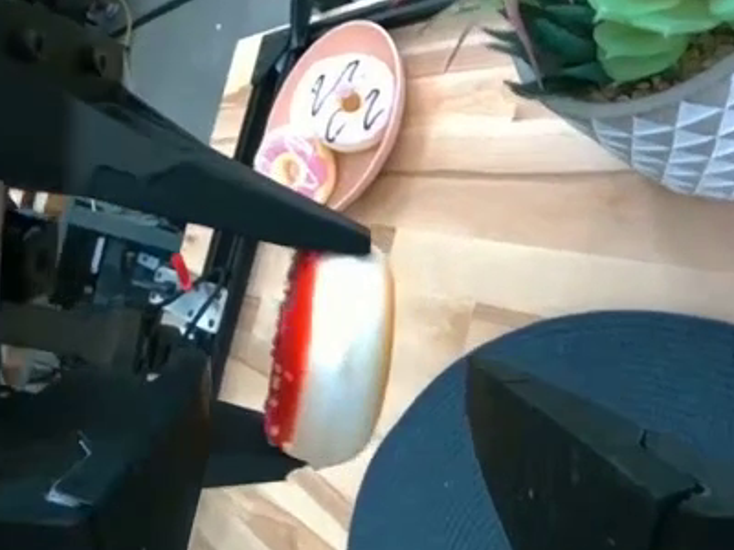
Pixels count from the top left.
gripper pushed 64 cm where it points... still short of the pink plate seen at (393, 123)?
nope

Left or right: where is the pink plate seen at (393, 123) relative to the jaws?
right

